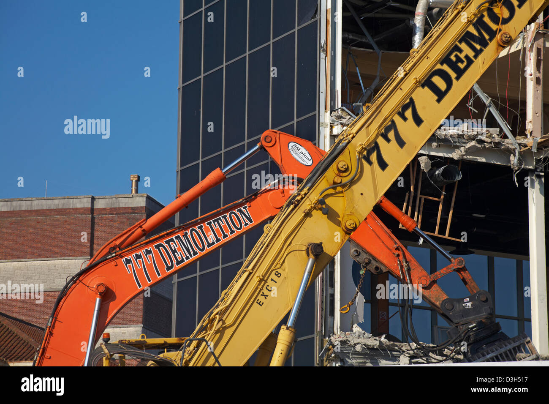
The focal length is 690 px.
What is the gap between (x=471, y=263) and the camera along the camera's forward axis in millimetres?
24797

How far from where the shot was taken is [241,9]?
2088 cm

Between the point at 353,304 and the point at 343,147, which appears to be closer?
the point at 343,147

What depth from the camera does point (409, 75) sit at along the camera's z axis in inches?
380

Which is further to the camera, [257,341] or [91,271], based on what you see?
[91,271]

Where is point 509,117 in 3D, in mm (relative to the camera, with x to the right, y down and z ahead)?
(8820, -3172, 25984)

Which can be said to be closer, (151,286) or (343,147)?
(343,147)

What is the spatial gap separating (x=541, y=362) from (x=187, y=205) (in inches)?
238

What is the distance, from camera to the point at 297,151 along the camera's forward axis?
41.5 ft

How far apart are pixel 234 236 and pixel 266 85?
826 cm

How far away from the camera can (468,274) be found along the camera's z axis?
39.6 feet

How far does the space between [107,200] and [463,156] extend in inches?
1193

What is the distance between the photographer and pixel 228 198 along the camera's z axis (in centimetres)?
1973

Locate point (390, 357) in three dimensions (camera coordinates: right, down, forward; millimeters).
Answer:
(2446, 3286, 14688)

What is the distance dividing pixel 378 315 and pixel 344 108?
7.91 meters

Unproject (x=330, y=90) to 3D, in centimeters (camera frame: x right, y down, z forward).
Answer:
(146, -288, 1795)

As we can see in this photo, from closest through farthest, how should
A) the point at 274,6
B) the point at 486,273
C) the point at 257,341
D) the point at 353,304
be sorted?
the point at 257,341 < the point at 353,304 < the point at 274,6 < the point at 486,273

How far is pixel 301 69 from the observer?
1856cm

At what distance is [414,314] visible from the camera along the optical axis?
2286 centimetres

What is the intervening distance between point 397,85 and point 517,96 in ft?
55.0

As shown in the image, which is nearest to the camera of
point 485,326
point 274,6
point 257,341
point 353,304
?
point 257,341

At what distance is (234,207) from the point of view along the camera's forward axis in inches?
489

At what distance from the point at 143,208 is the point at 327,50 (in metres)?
27.7
